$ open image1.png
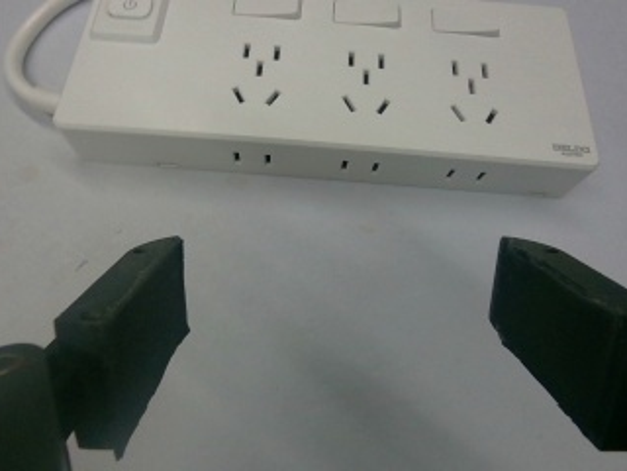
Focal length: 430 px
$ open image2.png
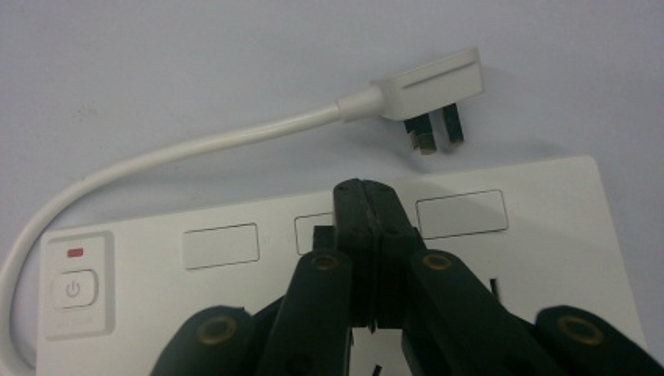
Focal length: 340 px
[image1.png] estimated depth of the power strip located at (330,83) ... 174 mm
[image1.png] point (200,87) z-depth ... 170 mm
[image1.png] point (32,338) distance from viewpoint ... 153 mm
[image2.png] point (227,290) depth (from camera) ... 124 mm
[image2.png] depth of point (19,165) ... 175 mm
